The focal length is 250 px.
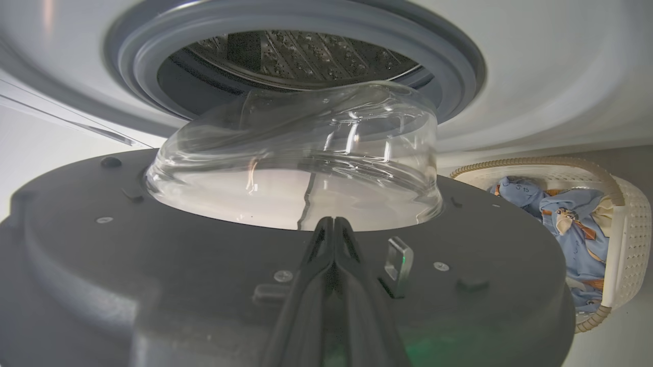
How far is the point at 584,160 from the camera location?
0.303 metres

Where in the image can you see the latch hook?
(398, 260)

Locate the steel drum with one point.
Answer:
[306, 50]

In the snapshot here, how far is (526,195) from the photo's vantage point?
1.399 ft

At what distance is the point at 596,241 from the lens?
0.323m

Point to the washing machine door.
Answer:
[153, 255]

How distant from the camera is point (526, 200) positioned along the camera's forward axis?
42.5 centimetres

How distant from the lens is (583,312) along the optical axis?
1.078 ft

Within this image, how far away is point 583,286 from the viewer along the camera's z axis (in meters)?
0.360

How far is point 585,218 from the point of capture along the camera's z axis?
32.2 cm

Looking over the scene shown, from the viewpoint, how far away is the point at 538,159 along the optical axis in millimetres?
356
